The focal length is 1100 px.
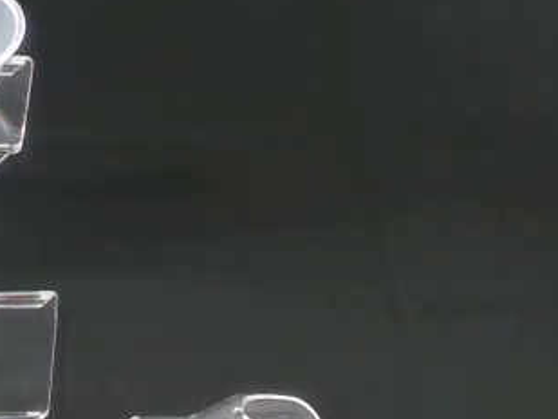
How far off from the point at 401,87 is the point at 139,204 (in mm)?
242

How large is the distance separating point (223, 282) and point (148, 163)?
0.127 m

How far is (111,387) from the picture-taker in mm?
625

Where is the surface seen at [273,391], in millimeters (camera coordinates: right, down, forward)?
(-3, 103, 631)

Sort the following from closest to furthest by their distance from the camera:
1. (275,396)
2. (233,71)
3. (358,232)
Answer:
(275,396), (358,232), (233,71)

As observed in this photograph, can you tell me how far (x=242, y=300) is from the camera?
682mm

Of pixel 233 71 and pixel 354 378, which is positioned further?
pixel 233 71

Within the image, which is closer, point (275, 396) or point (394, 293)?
point (275, 396)

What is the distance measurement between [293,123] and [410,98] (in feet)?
0.323

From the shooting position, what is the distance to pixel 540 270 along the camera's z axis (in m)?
0.721

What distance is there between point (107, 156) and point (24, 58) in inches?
9.66

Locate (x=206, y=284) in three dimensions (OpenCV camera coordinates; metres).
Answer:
(-0.045, 0.047, 0.690)

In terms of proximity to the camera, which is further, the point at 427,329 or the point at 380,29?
the point at 380,29

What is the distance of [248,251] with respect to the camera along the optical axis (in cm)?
71.5

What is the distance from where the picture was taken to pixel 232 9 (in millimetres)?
932

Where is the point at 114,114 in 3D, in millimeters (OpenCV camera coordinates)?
(-122, -71, 814)

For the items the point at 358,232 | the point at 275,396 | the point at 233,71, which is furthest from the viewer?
the point at 233,71

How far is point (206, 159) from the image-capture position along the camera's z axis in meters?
0.782

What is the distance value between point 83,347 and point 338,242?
0.184m

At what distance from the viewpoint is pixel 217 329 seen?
663 millimetres

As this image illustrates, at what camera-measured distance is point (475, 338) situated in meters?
0.674

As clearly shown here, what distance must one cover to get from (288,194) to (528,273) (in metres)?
0.165

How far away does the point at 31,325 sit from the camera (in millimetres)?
653
